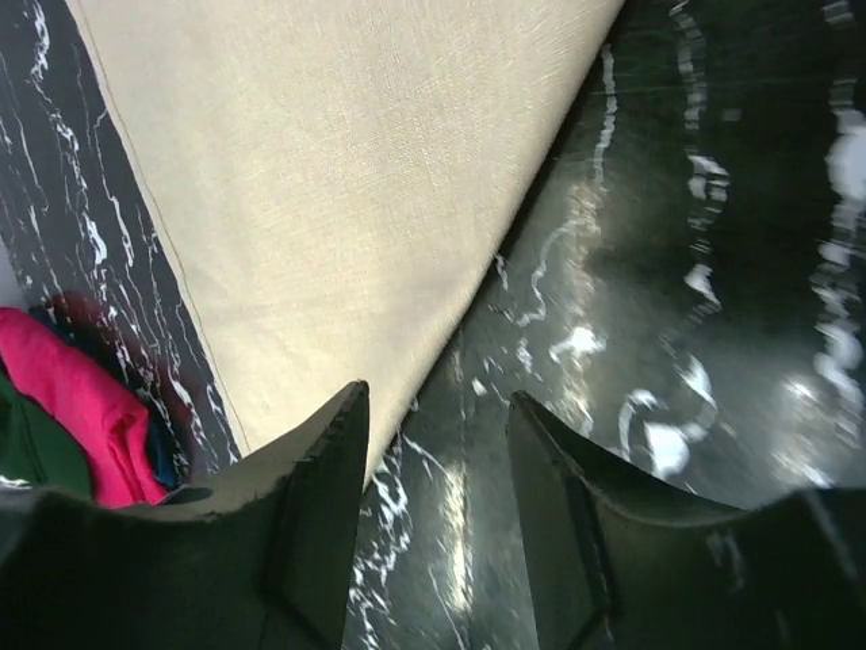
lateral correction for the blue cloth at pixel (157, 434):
left 250 millimeters
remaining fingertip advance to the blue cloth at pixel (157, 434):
154 millimeters
